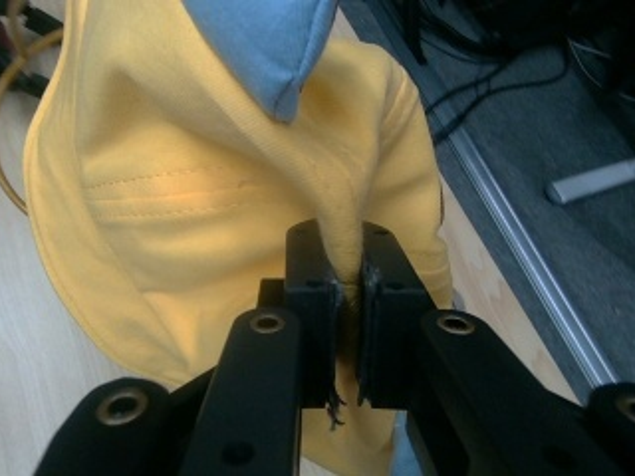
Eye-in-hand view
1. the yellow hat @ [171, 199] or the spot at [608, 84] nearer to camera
the yellow hat @ [171, 199]
